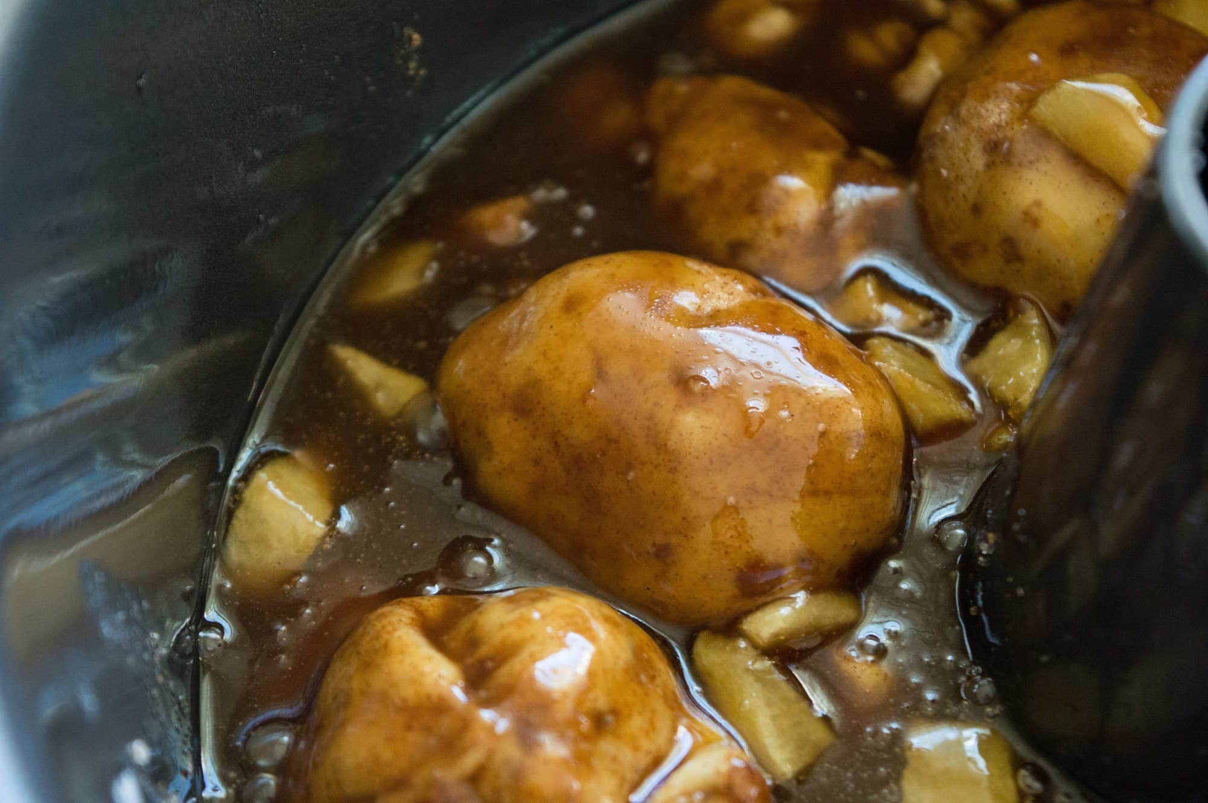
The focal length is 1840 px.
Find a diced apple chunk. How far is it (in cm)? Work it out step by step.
Position in the image: (761, 704)
Edges: (699, 635), (812, 762)
Apparent size = sqrt((812 - 699)**2 + (762 - 635)**2) = 170 px
True size ~ 2.2 cm
Depth = focal length * true size / apparent size = 1840 * 2.2 / 170 = 23.8 cm
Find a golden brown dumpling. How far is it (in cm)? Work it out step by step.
Position in the image: (676, 432)
Edges: (448, 352), (901, 508)
Apparent size = sqrt((901 - 448)**2 + (508 - 352)**2) = 479 px
True size ~ 6.3 cm
Depth = focal length * true size / apparent size = 1840 * 6.3 / 479 = 24.2 cm
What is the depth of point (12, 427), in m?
0.21
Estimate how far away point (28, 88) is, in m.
0.22
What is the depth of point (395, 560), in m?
0.26
